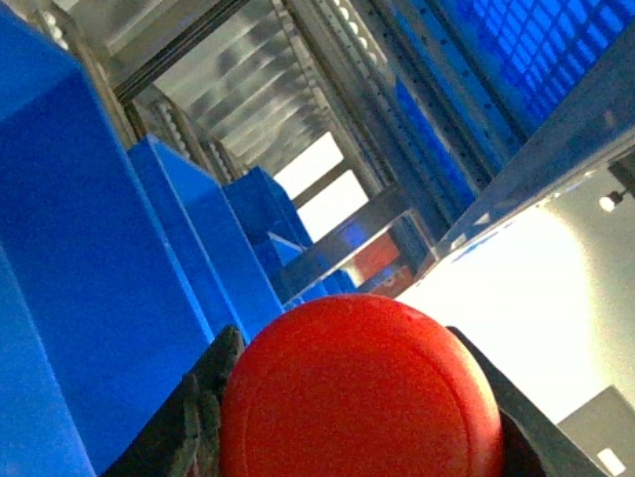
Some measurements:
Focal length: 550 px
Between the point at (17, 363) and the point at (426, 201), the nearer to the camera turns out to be the point at (17, 363).
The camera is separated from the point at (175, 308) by 493 millimeters.
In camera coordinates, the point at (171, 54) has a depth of 1030 millimeters.
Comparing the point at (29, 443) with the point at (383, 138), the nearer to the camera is the point at (29, 443).
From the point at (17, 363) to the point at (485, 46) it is 489 millimeters.
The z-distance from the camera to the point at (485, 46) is 470 millimeters.
